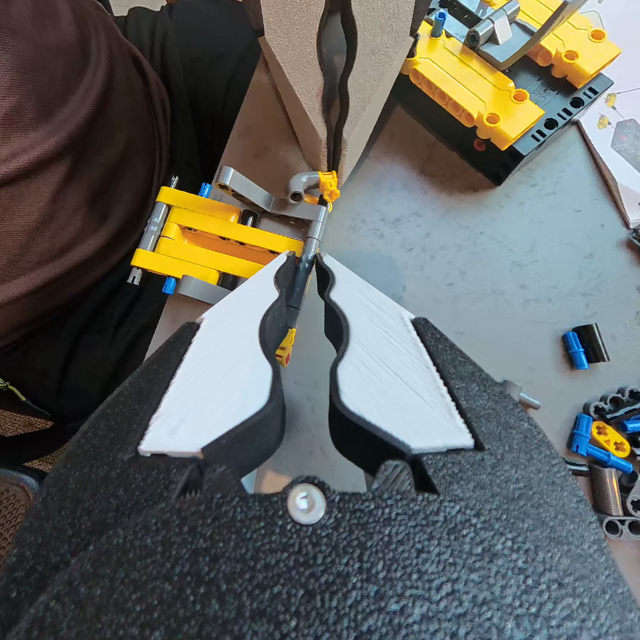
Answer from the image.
Question: Who's closer to the camera, pixel (396, 67) or pixel (60, 317)? Reply in plain English.
Answer: Weighing pixel (396, 67) against pixel (60, 317) for camera distance, the nearer is pixel (396, 67).

Question: Who's closer to the camera, pixel (627, 255) or pixel (48, 132)? Reply in plain English.
Answer: Weighing pixel (627, 255) against pixel (48, 132) for camera distance, the nearer is pixel (627, 255).

Question: Who's closer to the camera, pixel (477, 345) or pixel (190, 26)? Reply in plain English.
Answer: Weighing pixel (477, 345) against pixel (190, 26) for camera distance, the nearer is pixel (477, 345).

Question: Find the distance between pixel (190, 26) and pixel (396, 67). Reply in plain English.
Answer: Straight-line distance, pixel (190, 26) to pixel (396, 67): 29.4 cm.

Question: i need the depth for pixel (466, 469)
Reply in plain English.
Answer: The camera's distance to pixel (466, 469) comes out to 6.4 cm.

Question: Pixel (627, 255) to pixel (60, 317), how far? Reply in plain English.
Answer: Measured in 3D, the distance from pixel (627, 255) to pixel (60, 317) is 35.1 cm.

